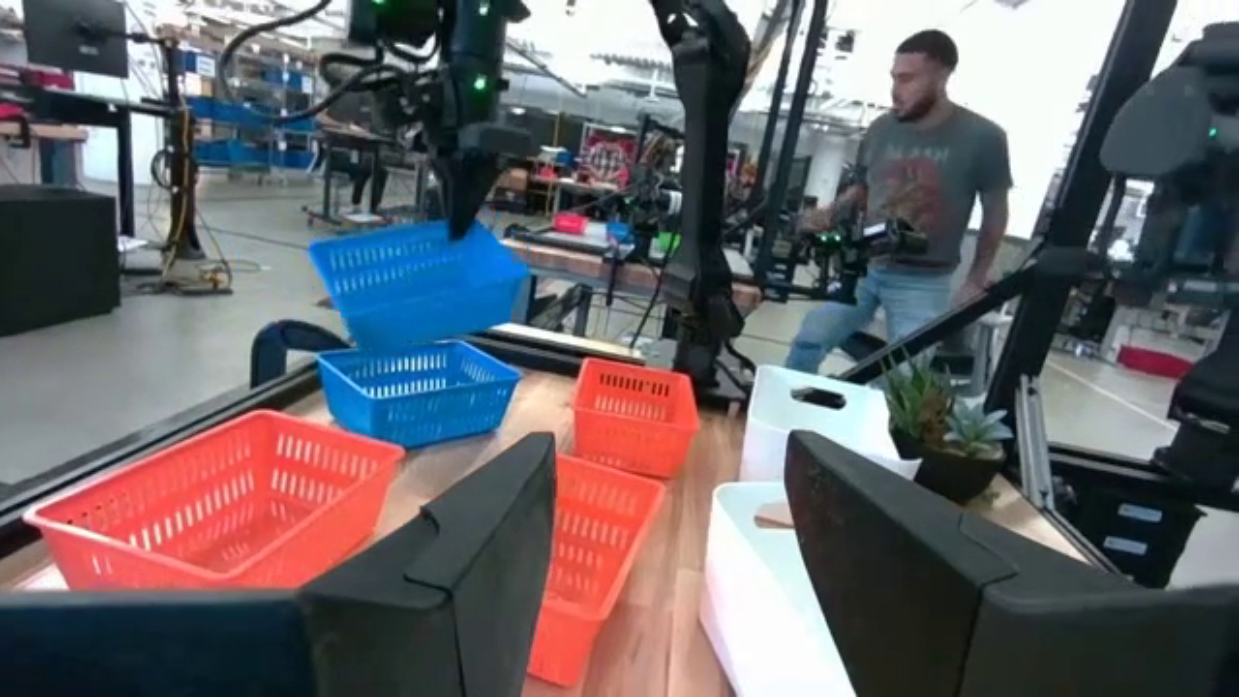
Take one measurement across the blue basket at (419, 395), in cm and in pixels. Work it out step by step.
Actual span: about 15.9 cm
Edges: (327, 403), (514, 386)
Span in pixels = sqrt((514 - 327)^2 + (403 - 386)^2) = 188 px
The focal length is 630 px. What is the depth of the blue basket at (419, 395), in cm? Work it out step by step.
Distance = focal length * actual span / span in pixels = 630 * 15.9 / 188 = 53.3 cm
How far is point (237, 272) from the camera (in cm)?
380.6
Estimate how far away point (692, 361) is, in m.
0.768
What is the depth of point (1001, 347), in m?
0.703
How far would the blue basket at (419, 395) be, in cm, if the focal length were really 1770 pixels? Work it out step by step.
Distance = focal length * actual span / span in pixels = 1770 * 15.9 / 188 = 149.7 cm
